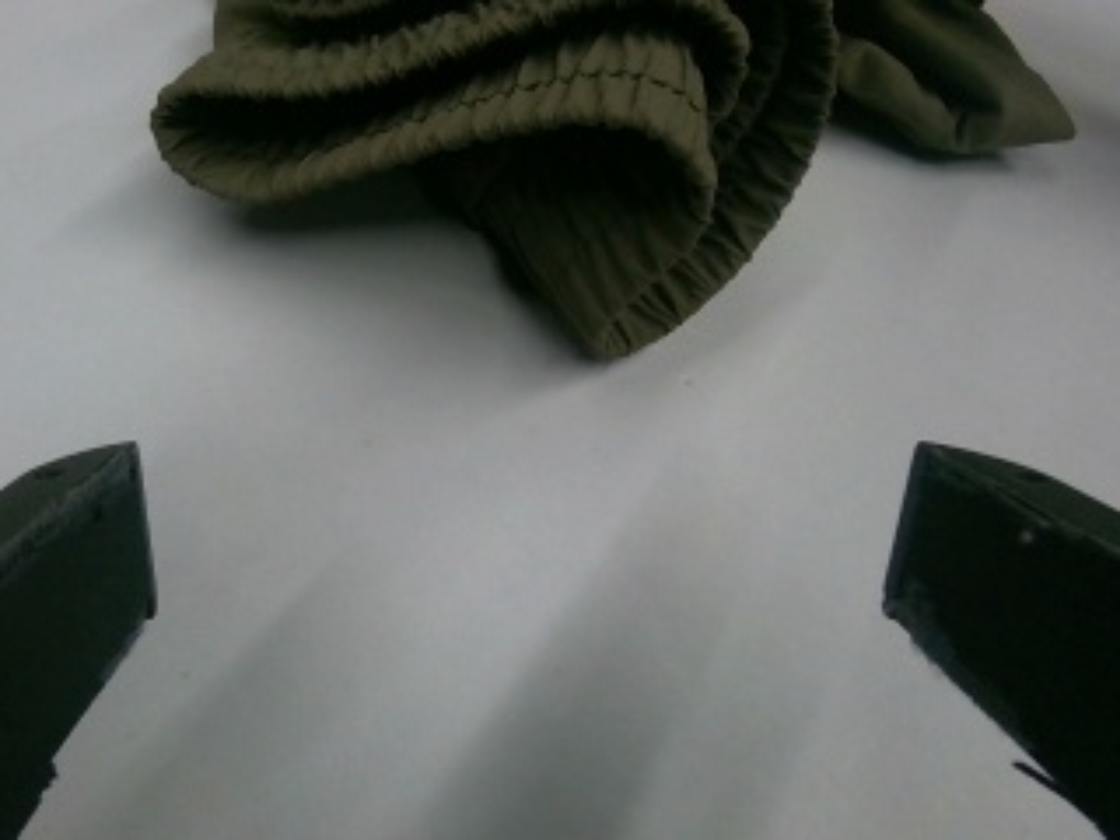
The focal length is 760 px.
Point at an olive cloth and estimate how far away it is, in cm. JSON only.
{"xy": [589, 169], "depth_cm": 14.2}
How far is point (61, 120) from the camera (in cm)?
18.5
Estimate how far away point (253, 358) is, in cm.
15.5
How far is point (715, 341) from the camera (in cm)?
18.2
